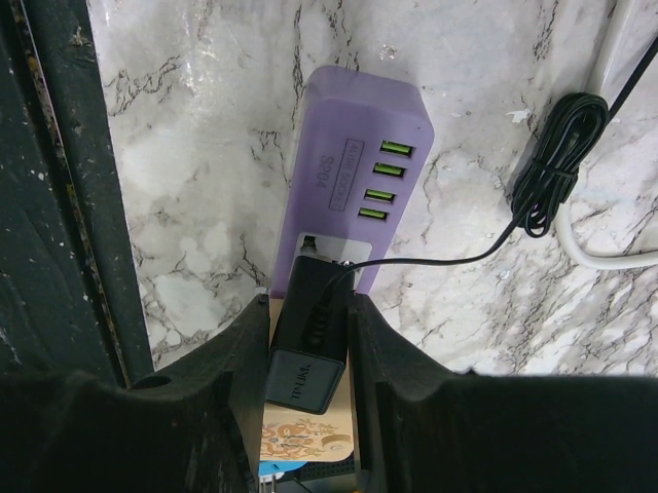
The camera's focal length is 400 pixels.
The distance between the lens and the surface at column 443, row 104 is 171 millimeters.
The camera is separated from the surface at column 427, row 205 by 206 millimeters.
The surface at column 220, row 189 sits 197 millimeters from the camera.
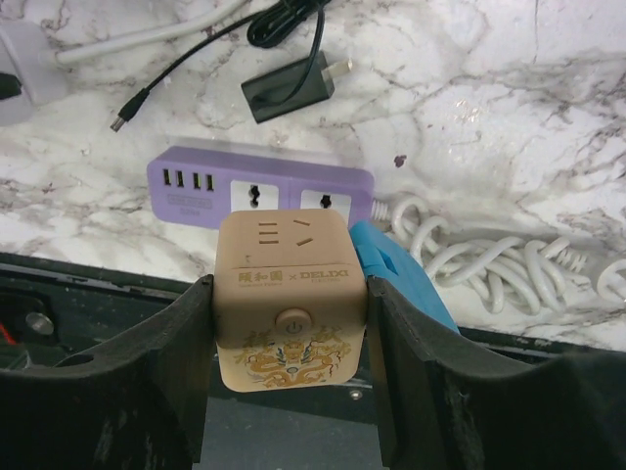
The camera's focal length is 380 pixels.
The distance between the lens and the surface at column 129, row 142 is 291 millimeters.
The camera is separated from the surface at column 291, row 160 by 280 millimeters.
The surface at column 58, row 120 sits 290 millimeters from the camera.
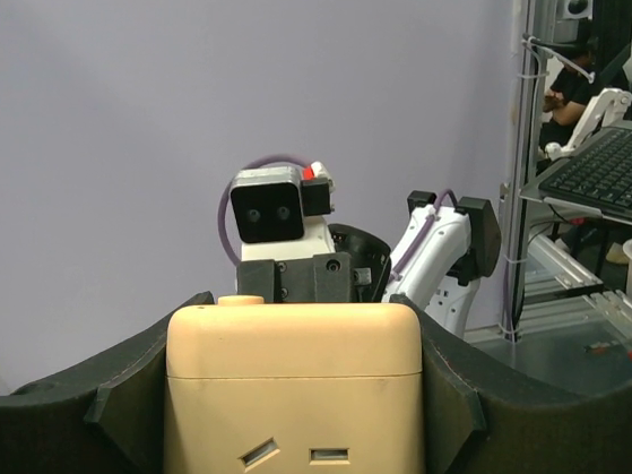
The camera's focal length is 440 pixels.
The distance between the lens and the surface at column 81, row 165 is 711 millimeters.
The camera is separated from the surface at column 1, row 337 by 853 millimeters.
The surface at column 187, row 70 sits 657 millimeters from the camera.
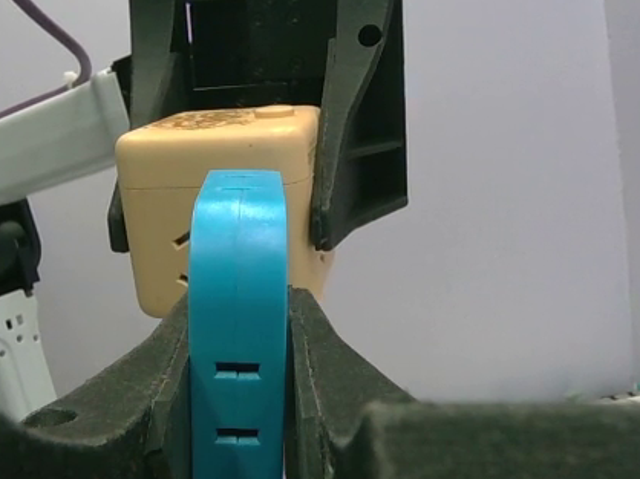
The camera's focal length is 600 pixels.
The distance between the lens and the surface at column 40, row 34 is 690 millimeters.
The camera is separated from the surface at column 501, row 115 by 843 millimeters.
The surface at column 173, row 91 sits 219 millimeters from the camera.
